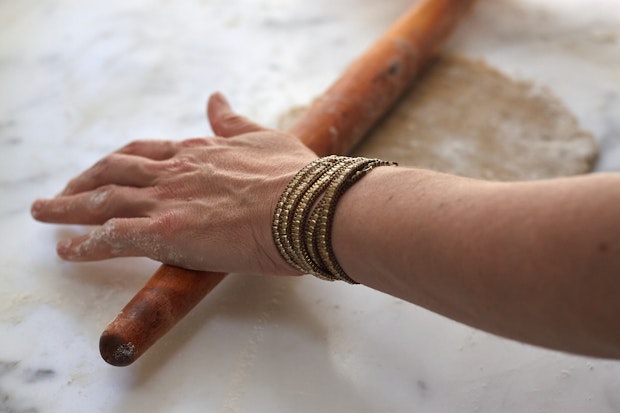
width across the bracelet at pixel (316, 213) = 3 centimetres
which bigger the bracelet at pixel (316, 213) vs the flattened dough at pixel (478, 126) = The flattened dough
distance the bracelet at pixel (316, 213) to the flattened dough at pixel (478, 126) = 23 centimetres
